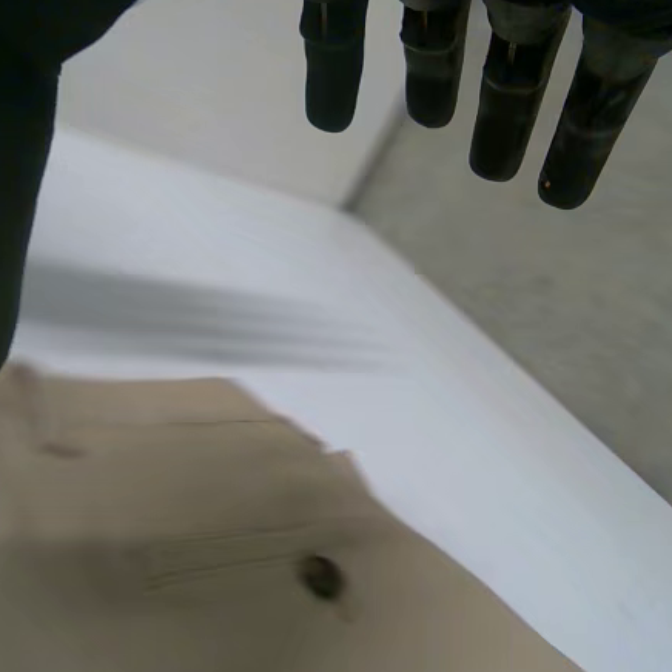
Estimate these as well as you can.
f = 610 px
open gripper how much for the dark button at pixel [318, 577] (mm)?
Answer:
Around 26 millimeters across.
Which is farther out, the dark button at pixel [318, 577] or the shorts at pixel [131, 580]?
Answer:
The dark button, I'd say.
